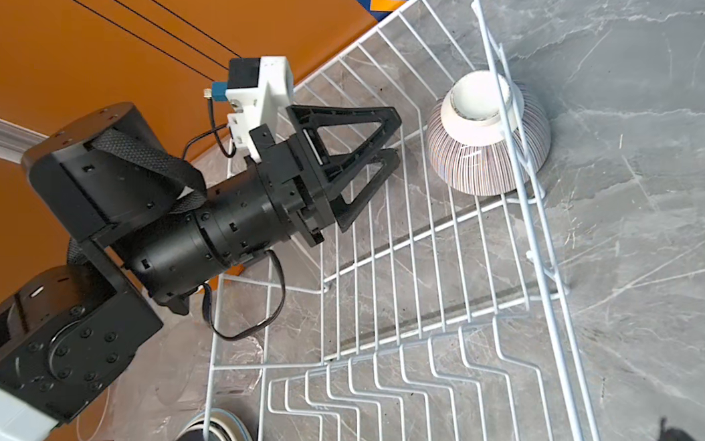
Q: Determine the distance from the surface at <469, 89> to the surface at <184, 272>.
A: roughly 9.7 inches
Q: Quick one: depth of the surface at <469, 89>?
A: roughly 13.9 inches
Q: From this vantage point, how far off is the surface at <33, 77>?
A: roughly 30.4 inches
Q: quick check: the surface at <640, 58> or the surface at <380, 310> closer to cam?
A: the surface at <640, 58>
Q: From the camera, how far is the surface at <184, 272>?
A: roughly 13.1 inches
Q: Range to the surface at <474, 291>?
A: roughly 15.5 inches
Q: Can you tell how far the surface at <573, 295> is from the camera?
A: roughly 12.9 inches
